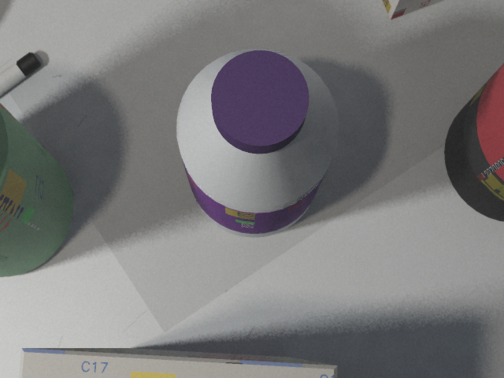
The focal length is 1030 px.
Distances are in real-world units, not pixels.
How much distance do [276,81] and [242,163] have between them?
0.107ft

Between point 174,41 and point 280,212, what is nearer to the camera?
point 280,212

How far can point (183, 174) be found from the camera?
0.45 m

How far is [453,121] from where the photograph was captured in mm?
450

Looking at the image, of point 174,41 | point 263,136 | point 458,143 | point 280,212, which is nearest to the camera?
point 263,136

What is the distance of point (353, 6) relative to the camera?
461mm

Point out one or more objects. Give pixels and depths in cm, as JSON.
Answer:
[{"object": "bottle", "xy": [256, 140], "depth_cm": 31.1}]

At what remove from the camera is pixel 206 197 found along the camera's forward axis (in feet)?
1.22

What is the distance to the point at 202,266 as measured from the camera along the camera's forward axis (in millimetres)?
442

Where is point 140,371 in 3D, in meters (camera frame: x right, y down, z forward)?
(-0.024, 0.039, 0.220)

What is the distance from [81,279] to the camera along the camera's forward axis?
1.448 ft

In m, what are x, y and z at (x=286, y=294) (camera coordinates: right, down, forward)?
(0.015, 0.045, 0.441)

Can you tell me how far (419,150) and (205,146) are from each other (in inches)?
5.67

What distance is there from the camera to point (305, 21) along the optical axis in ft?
1.51

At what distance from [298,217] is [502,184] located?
87 mm

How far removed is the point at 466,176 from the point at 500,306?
62 millimetres

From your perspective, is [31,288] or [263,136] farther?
[31,288]

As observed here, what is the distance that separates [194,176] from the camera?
0.35m
